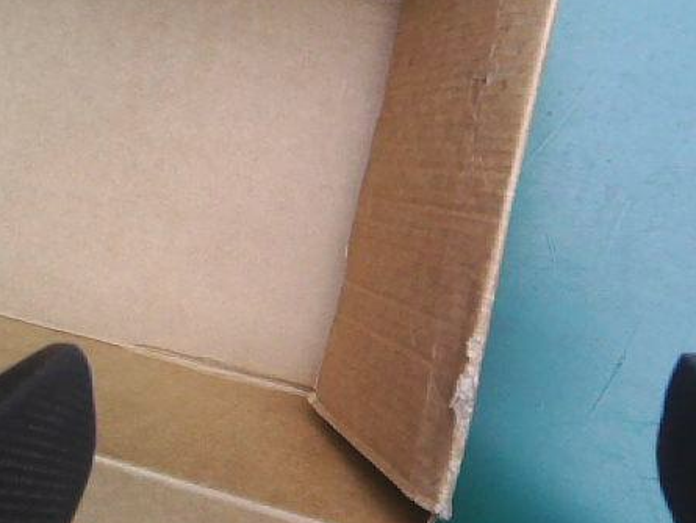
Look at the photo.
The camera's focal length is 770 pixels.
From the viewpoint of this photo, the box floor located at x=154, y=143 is 34.2 centimeters away.
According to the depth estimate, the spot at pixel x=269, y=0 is 33.5 centimeters from the camera.
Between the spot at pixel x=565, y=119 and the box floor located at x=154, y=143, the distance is 17.9 centimeters.
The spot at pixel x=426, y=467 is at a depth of 22.9 centimeters.
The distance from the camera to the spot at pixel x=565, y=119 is 31.8 centimeters.
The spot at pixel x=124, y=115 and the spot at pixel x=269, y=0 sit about 8.2 centimeters from each other.
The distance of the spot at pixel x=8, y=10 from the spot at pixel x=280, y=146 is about 14.3 centimeters.
